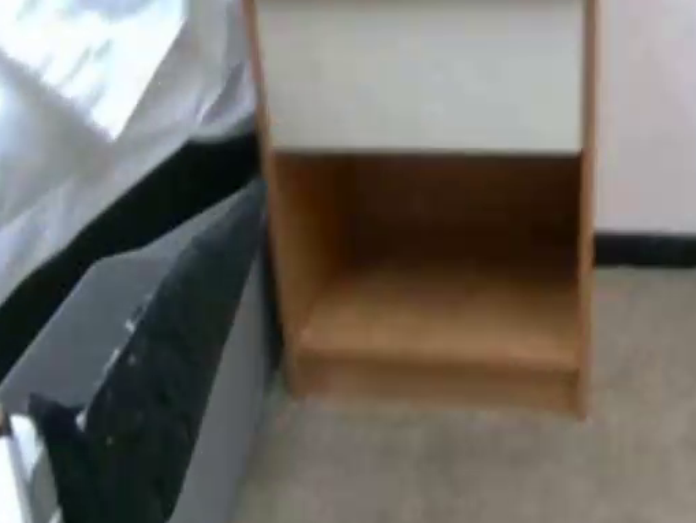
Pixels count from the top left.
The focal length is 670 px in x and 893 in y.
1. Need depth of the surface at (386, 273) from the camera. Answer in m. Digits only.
1.02
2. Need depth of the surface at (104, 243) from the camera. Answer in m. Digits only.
0.63
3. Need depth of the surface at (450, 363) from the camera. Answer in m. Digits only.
0.86
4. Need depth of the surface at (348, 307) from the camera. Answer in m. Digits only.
0.97
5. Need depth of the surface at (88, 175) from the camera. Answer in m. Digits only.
0.55
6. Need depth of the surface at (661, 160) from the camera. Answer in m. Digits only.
0.99
